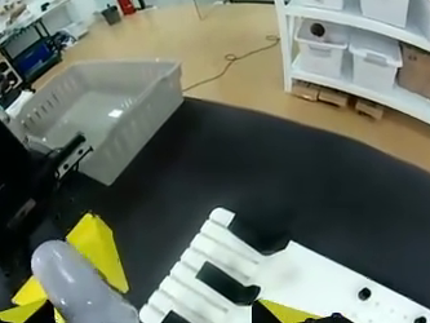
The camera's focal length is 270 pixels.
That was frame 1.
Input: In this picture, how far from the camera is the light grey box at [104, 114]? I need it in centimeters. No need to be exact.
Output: about 53 centimetres
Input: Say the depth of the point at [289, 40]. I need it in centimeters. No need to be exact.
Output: about 145 centimetres
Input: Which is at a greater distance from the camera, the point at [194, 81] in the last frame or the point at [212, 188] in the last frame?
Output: the point at [194, 81] in the last frame
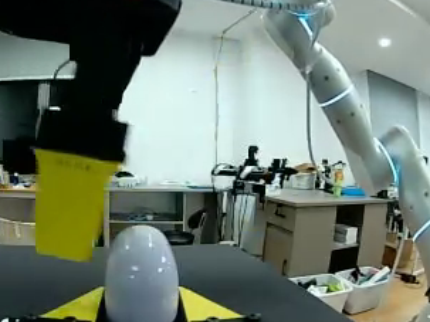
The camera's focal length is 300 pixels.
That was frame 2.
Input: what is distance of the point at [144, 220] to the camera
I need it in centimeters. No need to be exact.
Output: about 253 centimetres
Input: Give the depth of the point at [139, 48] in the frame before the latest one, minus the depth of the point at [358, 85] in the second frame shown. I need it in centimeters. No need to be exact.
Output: -95 centimetres
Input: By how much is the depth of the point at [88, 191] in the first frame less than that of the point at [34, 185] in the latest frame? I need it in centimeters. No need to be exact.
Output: 173 centimetres
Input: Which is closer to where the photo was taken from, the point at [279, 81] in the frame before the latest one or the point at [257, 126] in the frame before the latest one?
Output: the point at [257, 126] in the frame before the latest one
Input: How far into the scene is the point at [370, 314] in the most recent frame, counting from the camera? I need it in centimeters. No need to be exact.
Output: about 151 centimetres
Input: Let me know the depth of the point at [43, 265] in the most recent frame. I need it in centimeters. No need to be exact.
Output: about 49 centimetres
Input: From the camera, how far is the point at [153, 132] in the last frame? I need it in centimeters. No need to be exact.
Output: about 286 centimetres
